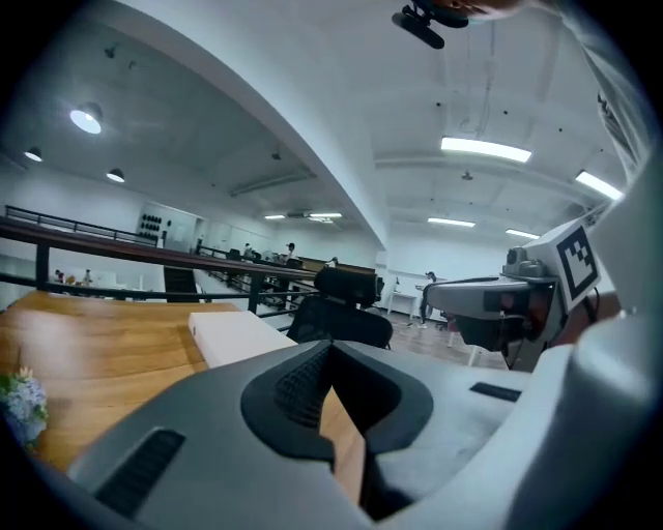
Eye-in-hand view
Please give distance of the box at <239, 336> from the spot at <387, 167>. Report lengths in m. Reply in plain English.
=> The Euclidean distance from the box at <239, 336> to the spot at <387, 167> measures 3.33 m.
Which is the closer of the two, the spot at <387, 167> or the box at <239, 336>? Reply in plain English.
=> Comparing how far the spot at <387, 167> and the box at <239, 336> are from the camera, the nearer is the box at <239, 336>.
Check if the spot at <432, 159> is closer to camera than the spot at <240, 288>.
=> yes
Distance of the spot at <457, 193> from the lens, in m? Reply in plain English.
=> The camera's distance to the spot at <457, 193> comes out to 2.73 m.
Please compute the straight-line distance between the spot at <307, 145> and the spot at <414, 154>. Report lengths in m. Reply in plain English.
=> The vector from the spot at <307, 145> to the spot at <414, 154> has a length of 2.29 m.
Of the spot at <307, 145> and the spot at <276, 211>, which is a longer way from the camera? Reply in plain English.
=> Of the spot at <307, 145> and the spot at <276, 211>, the camera is farther from the spot at <276, 211>.
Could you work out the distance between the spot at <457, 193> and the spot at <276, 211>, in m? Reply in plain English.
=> The Euclidean distance from the spot at <457, 193> to the spot at <276, 211> measures 5.64 m.
